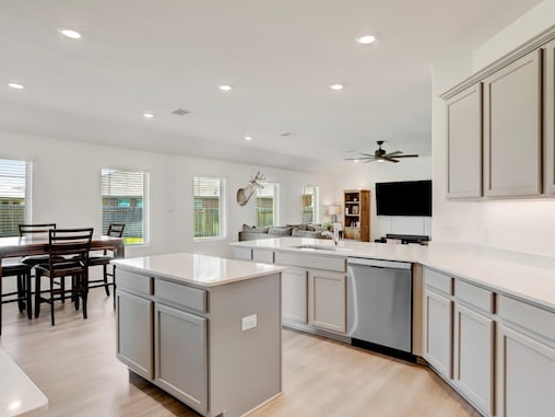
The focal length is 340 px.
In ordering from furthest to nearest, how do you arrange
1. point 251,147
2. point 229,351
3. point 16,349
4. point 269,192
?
point 269,192 → point 251,147 → point 16,349 → point 229,351

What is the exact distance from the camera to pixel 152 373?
7.82 ft

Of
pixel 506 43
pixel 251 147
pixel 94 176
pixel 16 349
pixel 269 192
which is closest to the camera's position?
pixel 506 43

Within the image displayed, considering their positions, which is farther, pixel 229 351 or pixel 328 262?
pixel 328 262

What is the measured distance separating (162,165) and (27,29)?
427 cm

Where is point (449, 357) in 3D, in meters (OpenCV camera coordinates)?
(1.21, 1.04, 2.33)

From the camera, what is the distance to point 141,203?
6.63 metres

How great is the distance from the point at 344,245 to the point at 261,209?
525 cm

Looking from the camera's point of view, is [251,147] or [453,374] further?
[251,147]

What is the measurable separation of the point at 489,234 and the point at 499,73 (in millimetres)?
1274

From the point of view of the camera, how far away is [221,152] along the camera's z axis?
7378 mm

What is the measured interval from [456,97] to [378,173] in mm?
7600

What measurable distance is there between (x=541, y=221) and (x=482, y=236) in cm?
55

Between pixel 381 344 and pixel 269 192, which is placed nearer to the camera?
pixel 381 344

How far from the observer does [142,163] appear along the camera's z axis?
6.51 metres

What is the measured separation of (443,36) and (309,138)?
4112 millimetres

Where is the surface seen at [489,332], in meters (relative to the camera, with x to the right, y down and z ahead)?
(1.23, 0.71, 1.91)

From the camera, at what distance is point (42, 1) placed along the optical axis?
2.25 meters

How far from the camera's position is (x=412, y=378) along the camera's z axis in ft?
8.56

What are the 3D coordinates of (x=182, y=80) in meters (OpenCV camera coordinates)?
(-0.98, -1.34, 3.59)

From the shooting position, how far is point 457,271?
2.20 m

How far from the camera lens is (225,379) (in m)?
2.07

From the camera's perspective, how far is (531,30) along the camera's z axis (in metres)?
2.32
